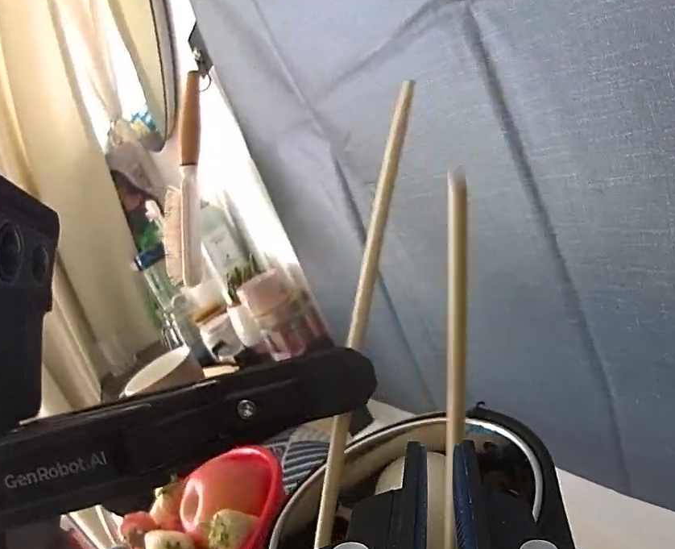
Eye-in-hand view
Say the depth of pixel (213, 329).
[A] 72.2 cm
[B] 152.3 cm
[A] 72.2 cm

which is deeper pixel (633, 407) or pixel (63, 22)
[A] pixel (63, 22)
[B] pixel (633, 407)
[A] pixel (63, 22)

Okay, pixel (422, 130) versus pixel (478, 492): which one's closer to the camera?
[A] pixel (478, 492)
[B] pixel (422, 130)
[A] pixel (478, 492)

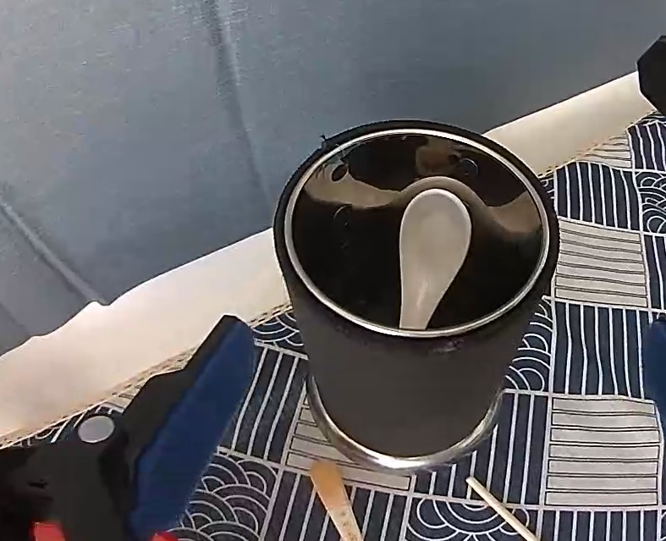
Say the depth of pixel (630, 284).
[A] 34.2 cm
[B] 262.5 cm
[C] 133.0 cm
[D] 67.4 cm
[A] 34.2 cm

which is deeper pixel (46, 411) or pixel (41, 41)
[A] pixel (41, 41)
[B] pixel (46, 411)
[B] pixel (46, 411)

Okay, pixel (37, 64) versus pixel (164, 297): which one's closer to the camera?
[A] pixel (37, 64)
[B] pixel (164, 297)
[A] pixel (37, 64)

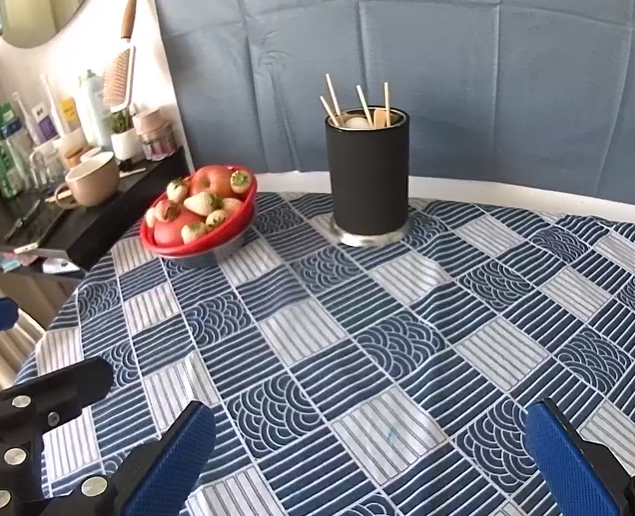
Say the depth of pixel (259, 351).
[A] 66.0 cm
[B] 39.8 cm
[C] 23.9 cm
[B] 39.8 cm

